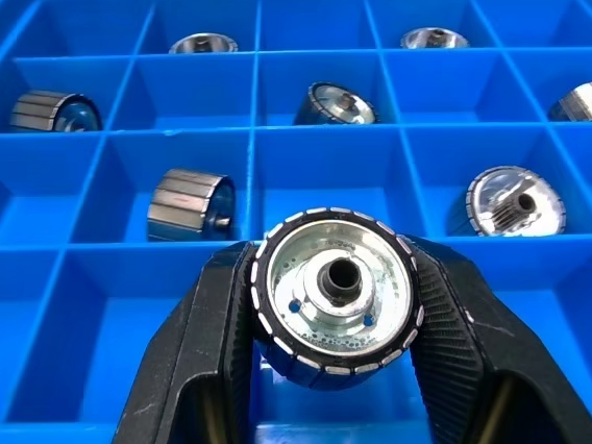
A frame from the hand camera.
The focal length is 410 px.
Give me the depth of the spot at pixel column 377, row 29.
0.198 m.
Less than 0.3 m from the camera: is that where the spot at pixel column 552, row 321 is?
Yes.
